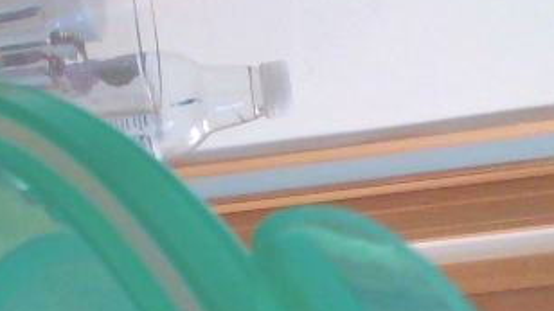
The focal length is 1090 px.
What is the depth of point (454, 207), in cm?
196.0
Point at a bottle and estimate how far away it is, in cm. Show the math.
Pixel: (205, 99)
Opposite edges: (181, 57), (211, 132)
Apparent span = √((211 − 181)² + (132 − 57)²) = 81 px
Actual span ≈ 5.0 cm
Distance from the camera = focal length × actual span ÷ apparent span = 1090 × 5.0 ÷ 81 = 67.3 cm
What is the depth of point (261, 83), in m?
0.67
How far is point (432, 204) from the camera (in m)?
1.95
